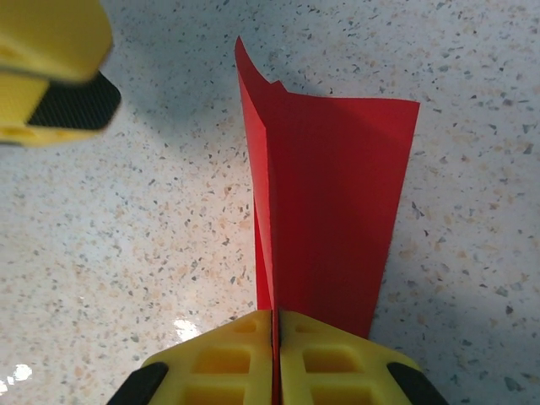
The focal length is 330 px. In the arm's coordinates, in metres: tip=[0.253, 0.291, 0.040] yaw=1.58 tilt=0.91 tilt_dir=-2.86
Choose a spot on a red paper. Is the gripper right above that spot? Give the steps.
Red paper: pixel (329, 158)
Where the gripper would land: (305, 332)
Gap right in the image ≈ 0.015 m
Gap up in the image ≈ 0.070 m
Image right, in the arm's axes = (cos(yaw), sin(yaw)) = (cos(1.58), sin(1.58)) = (-0.009, 1.000)
Image up, in the arm's axes = (-sin(yaw), cos(yaw)) = (-1.000, -0.009)
Move = gap right × image right + gap up × image up = 0.015 × (-0.009, 1.000) + 0.070 × (-1.000, -0.009) = (-0.070, 0.014) m
Goal = tip + move = (0.253, 0.291) + (-0.070, 0.014) = (0.183, 0.305) m
Distance to move = √((-0.070)² + 0.014²) = 0.071 m
Lined up (within 0.02 m)? 0.071 ≥ 0.02, so no
